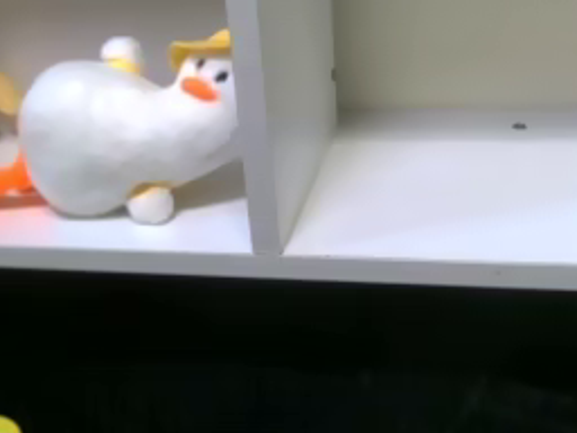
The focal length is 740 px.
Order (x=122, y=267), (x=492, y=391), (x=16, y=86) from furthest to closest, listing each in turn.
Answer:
(x=16, y=86) → (x=492, y=391) → (x=122, y=267)

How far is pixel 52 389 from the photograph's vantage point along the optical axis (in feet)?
1.271

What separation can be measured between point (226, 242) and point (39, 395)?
14.7cm

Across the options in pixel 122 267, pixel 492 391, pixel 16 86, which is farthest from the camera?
pixel 16 86

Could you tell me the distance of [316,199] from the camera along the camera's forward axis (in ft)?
1.196

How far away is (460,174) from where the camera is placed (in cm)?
37.8

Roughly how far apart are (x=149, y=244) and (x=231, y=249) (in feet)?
0.121

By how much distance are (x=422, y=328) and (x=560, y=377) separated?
0.077 m

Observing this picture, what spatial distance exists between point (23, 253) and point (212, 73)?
11.8 centimetres

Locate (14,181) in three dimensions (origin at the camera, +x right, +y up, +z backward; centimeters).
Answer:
(-14.3, 1.8, -38.4)

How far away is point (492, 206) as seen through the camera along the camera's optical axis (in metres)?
0.343

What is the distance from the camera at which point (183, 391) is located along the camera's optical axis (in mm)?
378

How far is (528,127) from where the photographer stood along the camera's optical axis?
42.9 cm

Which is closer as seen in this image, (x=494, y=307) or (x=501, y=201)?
(x=501, y=201)

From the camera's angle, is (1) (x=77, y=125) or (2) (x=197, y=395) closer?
(1) (x=77, y=125)

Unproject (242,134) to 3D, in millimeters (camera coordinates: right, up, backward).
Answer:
(-19, 33, -300)

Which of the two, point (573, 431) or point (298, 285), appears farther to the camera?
point (298, 285)

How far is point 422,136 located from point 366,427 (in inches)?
6.88

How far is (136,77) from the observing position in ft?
1.142

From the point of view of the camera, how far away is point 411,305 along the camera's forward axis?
42.9 cm

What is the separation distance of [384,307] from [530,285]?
141 mm

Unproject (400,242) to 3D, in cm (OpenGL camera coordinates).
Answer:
(4.8, -1.1, -31.9)

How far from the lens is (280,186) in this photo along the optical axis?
317mm
